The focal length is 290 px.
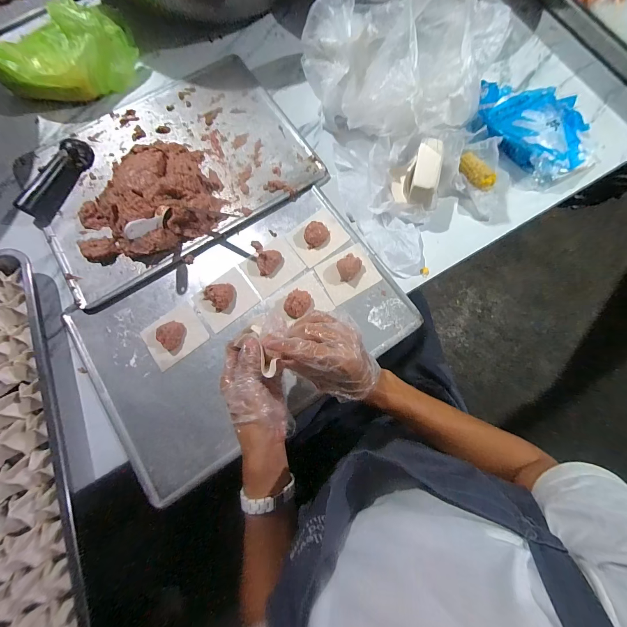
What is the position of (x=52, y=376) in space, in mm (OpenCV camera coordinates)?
(-371, 89, 414)

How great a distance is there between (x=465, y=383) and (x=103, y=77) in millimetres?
1293

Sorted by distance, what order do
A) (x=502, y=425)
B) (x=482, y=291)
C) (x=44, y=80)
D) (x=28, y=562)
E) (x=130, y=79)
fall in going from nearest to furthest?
(x=28, y=562) → (x=44, y=80) → (x=130, y=79) → (x=502, y=425) → (x=482, y=291)

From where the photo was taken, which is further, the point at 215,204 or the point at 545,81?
the point at 545,81

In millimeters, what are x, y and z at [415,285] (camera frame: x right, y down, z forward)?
(161, -44, 459)

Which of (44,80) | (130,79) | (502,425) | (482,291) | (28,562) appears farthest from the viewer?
(482,291)

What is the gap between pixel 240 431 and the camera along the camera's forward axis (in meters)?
0.296

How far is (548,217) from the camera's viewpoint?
1256mm

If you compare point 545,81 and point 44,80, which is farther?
point 545,81

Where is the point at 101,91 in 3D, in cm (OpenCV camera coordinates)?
(-38.0, -39.7, 52.2)

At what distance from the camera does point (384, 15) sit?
0.457 metres

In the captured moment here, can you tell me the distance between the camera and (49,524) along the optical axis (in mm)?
368

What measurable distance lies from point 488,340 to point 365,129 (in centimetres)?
95.6

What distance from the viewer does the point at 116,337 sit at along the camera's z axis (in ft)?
1.469

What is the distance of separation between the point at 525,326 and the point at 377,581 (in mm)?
1215

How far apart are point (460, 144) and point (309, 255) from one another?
0.288 meters

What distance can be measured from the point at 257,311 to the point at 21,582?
434 millimetres

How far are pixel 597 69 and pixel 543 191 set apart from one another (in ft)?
0.987

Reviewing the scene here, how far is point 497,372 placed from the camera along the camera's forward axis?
1.093 metres

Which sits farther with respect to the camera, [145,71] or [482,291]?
[482,291]

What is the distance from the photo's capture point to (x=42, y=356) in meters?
0.405

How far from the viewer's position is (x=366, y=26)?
1.564 ft

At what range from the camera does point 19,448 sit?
38.8 cm
